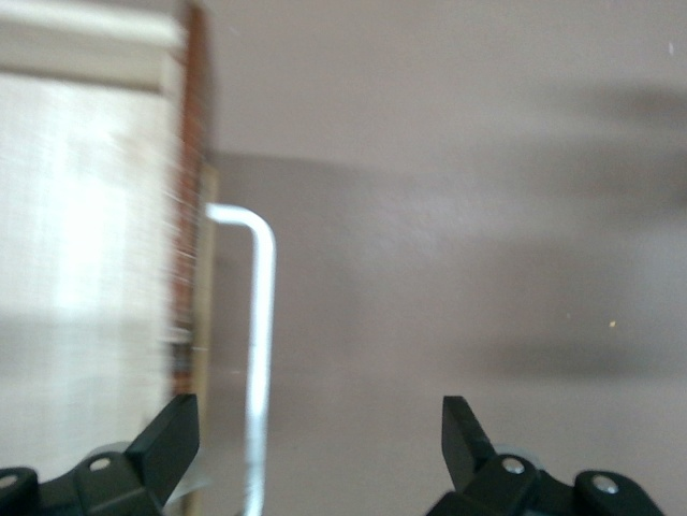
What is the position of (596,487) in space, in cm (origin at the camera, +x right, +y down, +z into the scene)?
(5.8, 5.2, 9.5)

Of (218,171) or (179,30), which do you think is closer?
(179,30)

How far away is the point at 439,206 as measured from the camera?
0.373 meters

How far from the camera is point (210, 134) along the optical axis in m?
0.348

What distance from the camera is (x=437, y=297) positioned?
0.369m

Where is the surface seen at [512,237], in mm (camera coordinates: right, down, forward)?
(152, -24, 382)

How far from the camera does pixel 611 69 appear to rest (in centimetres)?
40.4

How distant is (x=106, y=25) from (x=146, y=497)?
192mm

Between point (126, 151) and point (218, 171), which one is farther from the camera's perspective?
point (218, 171)

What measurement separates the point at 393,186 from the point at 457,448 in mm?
269

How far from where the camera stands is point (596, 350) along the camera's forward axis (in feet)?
1.275

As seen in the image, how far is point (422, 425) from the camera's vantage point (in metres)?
0.363

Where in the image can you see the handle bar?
(261, 355)

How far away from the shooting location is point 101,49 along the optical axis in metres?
0.196

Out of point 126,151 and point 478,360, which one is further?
point 478,360

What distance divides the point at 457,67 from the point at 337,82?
11.4 cm

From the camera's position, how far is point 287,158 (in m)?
0.356
